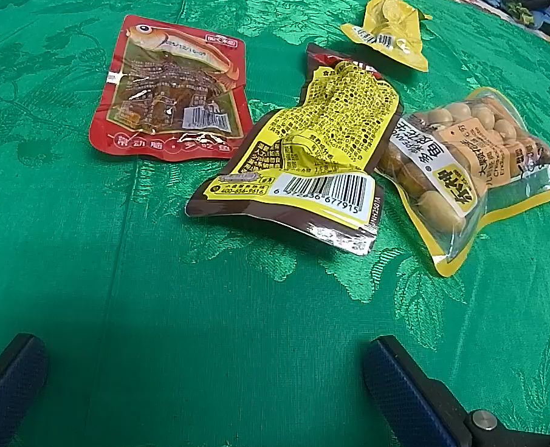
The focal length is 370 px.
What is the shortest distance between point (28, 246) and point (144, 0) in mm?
266

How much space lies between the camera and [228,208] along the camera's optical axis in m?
0.133

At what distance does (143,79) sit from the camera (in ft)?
0.567

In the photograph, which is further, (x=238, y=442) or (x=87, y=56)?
(x=87, y=56)

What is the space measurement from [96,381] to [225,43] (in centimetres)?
20.6

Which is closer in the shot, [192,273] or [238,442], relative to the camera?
[238,442]

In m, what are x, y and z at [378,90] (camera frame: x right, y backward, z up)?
(0.059, -0.191, 0.071)

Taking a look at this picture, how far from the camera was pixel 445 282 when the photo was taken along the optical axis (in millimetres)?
143

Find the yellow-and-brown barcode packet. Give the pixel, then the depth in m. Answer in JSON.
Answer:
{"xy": [311, 153], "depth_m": 0.150}

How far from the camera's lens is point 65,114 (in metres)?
0.171

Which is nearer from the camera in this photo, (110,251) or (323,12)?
(110,251)

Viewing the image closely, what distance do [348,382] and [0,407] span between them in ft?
0.334

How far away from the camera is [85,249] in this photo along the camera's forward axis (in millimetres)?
126

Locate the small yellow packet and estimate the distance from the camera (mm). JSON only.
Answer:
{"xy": [387, 32], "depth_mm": 252}

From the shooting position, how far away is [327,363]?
4.57 inches

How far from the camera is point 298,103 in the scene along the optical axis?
19.9 centimetres

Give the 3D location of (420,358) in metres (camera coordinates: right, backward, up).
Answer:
(0.054, -0.121, -0.047)

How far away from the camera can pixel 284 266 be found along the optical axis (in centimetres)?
13.5

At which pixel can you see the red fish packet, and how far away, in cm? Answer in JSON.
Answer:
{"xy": [171, 96], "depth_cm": 17.5}

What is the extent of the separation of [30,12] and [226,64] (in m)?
0.237

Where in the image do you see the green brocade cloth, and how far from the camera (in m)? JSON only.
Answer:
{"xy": [138, 299], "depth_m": 0.118}
